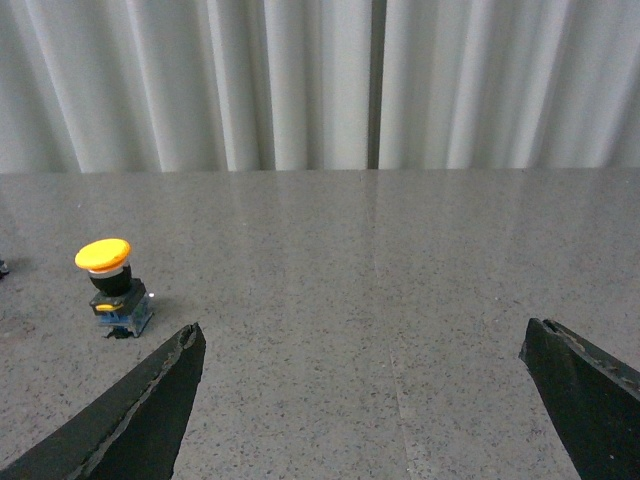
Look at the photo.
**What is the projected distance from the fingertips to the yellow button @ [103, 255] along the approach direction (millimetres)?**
Roughly 183 millimetres ahead of the tips.

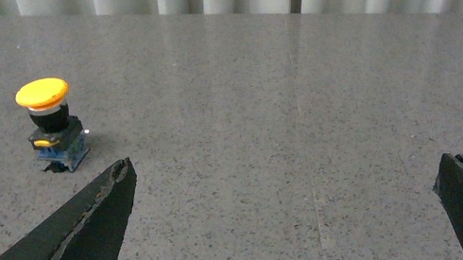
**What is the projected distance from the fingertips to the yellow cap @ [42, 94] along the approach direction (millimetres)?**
Roughly 184 millimetres ahead of the tips.

